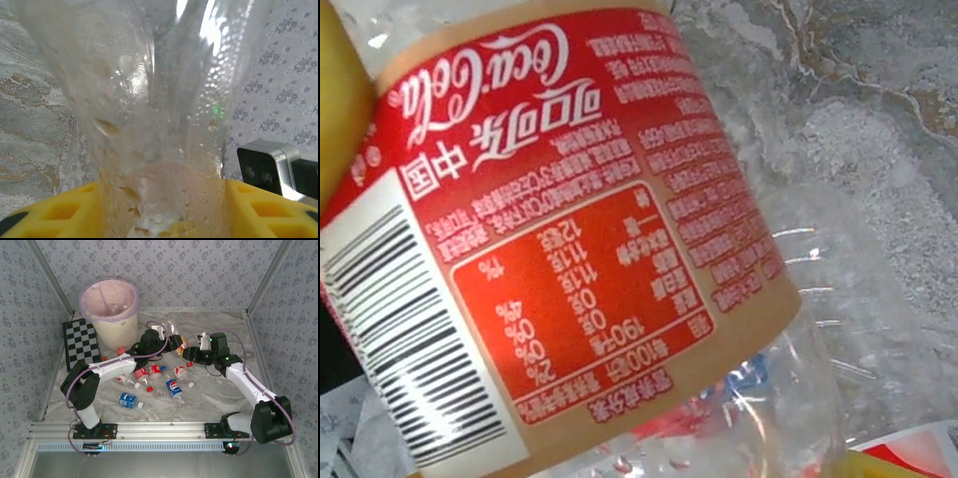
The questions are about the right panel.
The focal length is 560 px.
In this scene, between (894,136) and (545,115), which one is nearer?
(545,115)

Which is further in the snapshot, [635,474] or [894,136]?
[894,136]

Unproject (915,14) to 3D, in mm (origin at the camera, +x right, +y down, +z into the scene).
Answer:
(132, -107, 264)

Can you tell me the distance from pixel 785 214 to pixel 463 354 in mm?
255

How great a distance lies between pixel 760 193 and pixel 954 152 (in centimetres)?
10.1

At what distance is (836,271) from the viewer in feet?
0.862

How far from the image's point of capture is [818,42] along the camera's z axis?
30.4 cm

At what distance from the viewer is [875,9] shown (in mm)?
282

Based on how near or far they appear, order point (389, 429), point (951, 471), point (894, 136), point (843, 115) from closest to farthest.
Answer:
1. point (951, 471)
2. point (894, 136)
3. point (843, 115)
4. point (389, 429)

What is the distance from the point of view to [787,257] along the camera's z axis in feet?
0.941

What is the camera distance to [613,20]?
6.6 cm

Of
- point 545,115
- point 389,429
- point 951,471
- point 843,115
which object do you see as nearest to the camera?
point 545,115

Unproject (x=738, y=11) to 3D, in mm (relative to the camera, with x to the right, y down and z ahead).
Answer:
(63, -144, 356)

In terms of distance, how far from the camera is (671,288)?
0.060m

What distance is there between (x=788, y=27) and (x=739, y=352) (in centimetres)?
30.1

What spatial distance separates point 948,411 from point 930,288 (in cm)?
5.1

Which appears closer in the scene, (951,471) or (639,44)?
(639,44)

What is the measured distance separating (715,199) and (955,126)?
0.710 feet

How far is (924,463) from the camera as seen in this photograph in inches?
6.34

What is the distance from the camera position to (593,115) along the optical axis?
61 millimetres

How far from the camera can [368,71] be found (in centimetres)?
6.0

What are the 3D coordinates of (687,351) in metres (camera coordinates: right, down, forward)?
(0.005, 0.012, 0.060)

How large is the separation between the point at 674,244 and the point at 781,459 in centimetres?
2.9
